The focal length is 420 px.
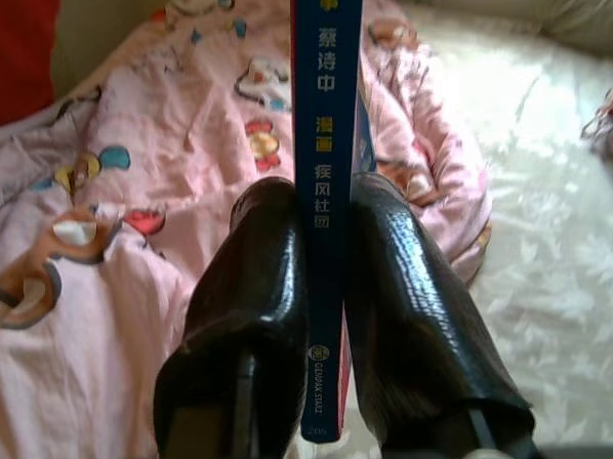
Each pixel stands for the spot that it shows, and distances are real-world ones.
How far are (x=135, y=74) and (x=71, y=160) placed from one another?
0.728 feet

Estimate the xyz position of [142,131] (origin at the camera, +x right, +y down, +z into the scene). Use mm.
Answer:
(-254, -152, 636)

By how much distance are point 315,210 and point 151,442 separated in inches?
13.70

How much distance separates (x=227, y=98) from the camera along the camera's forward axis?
0.714 m

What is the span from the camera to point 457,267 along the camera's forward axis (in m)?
0.506

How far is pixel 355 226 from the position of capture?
0.075 metres

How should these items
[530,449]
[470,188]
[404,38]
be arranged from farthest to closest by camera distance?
[404,38]
[470,188]
[530,449]

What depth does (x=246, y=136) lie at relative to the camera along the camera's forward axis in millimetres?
644

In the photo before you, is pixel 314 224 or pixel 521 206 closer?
pixel 314 224

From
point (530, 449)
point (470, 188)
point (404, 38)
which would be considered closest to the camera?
point (530, 449)

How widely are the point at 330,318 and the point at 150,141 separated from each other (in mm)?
611

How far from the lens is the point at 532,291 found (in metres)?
0.538

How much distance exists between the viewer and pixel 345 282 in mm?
82

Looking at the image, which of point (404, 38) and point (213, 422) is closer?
point (213, 422)

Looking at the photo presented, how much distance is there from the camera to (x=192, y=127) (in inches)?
26.21

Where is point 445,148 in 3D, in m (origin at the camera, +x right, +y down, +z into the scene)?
(0.224, -0.131, 0.655)

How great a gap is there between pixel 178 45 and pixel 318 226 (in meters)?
0.893

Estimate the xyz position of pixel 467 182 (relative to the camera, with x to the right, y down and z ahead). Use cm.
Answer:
(23.1, -6.7, 58.3)

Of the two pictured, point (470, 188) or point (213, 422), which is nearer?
point (213, 422)

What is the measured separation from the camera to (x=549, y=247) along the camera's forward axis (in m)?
0.598

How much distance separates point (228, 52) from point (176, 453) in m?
0.895

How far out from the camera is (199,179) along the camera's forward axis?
0.583 meters

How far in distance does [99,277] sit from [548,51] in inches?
47.23
